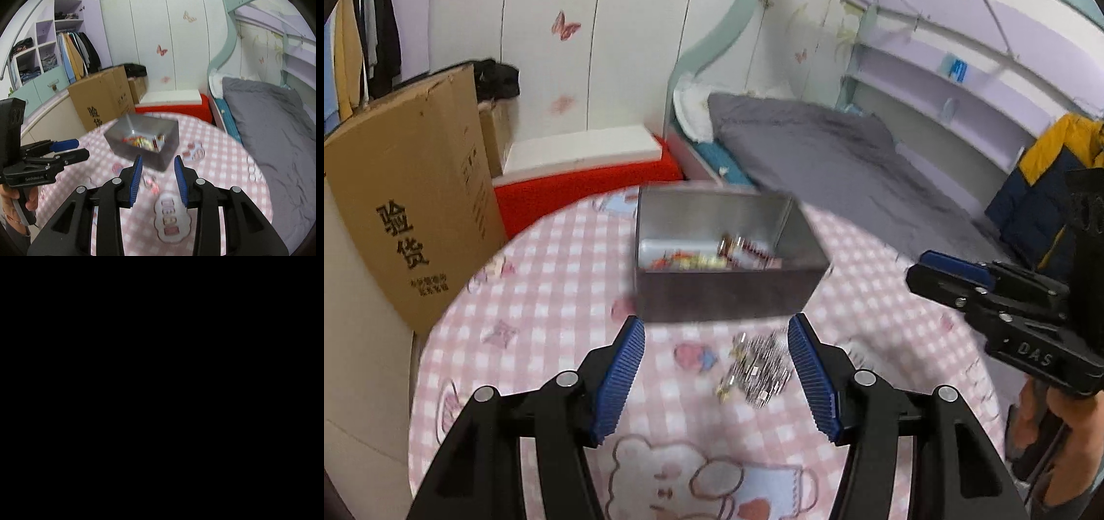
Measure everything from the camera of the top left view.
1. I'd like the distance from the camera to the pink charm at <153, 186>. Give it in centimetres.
I'd estimate 20.9 cm.
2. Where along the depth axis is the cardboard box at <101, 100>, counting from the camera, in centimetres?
I'd estimate 80.8 cm.
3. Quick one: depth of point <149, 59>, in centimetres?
Estimated at 120.5 cm.
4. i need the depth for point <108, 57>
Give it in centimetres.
Roughly 118.0 cm from the viewpoint.
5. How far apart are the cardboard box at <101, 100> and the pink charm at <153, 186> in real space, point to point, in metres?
About 0.785 m, straight-line.
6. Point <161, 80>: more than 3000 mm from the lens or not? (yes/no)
No.
